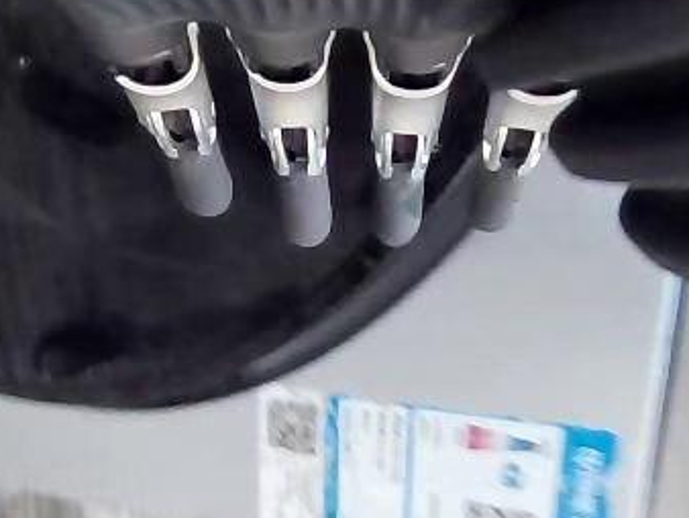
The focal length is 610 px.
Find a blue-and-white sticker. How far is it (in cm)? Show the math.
Position in the image: (461, 492)
Edge pixels: (260, 468), (610, 513)
Size in the image = sqrt((610 - 260)^2 + (513 - 468)^2) = 353 px
Physical size: about 14.8 cm
Depth = focal length * physical size / size in the image = 610 * 14.8 / 353 = 25.6 cm
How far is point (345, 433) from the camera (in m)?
0.263
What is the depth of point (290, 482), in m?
0.270
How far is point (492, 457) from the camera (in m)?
0.250
